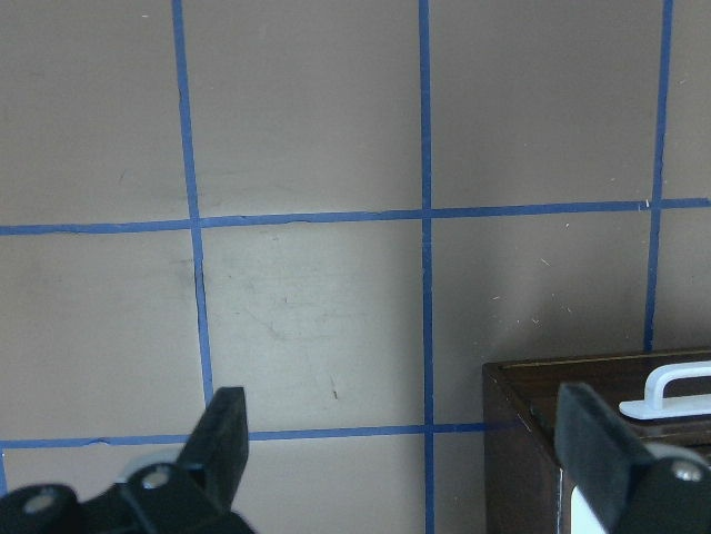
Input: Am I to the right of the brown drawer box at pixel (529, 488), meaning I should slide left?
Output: No.
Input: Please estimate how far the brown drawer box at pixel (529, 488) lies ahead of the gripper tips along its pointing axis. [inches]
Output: 9.1in.
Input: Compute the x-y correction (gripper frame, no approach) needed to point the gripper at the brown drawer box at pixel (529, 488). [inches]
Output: Right 4.6in; down 7.6in.
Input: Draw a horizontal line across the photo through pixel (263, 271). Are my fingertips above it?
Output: No.
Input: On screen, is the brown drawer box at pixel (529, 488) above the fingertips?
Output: No.
